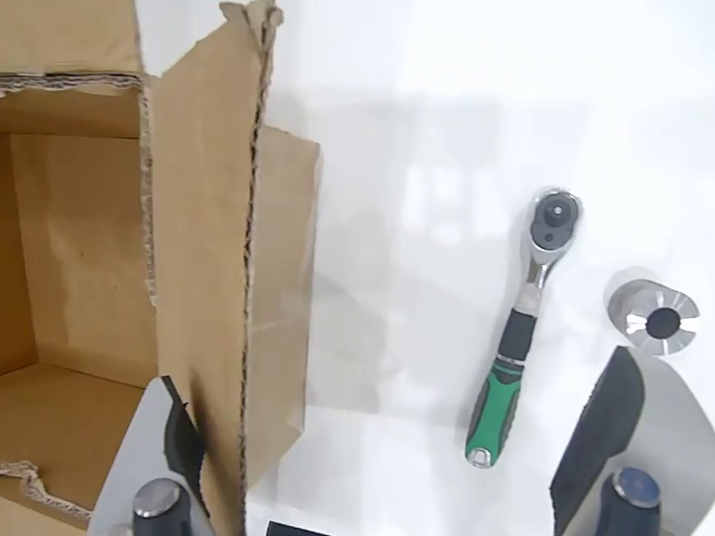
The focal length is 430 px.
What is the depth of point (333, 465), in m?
0.376
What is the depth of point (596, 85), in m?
0.255
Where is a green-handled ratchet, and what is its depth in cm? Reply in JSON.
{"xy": [554, 219], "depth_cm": 26.5}
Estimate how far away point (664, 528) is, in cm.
7.8
